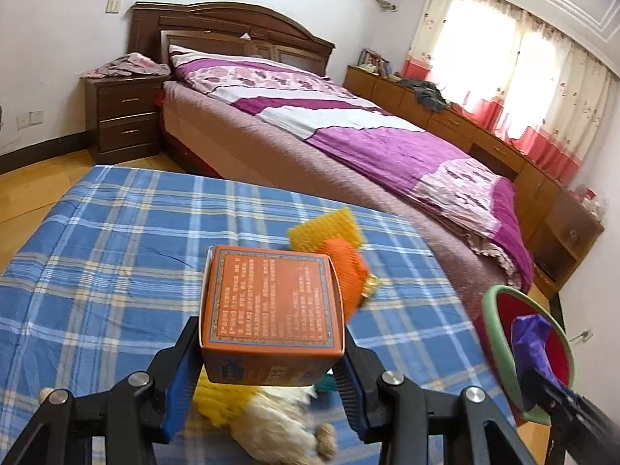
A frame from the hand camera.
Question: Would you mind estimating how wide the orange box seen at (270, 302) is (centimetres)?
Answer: Around 5.2 centimetres.

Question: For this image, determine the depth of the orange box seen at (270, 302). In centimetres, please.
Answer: Around 10.1 centimetres.

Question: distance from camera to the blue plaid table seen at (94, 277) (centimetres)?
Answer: Around 24.4 centimetres.

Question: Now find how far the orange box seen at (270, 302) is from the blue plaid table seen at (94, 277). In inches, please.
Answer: Around 8.8 inches.

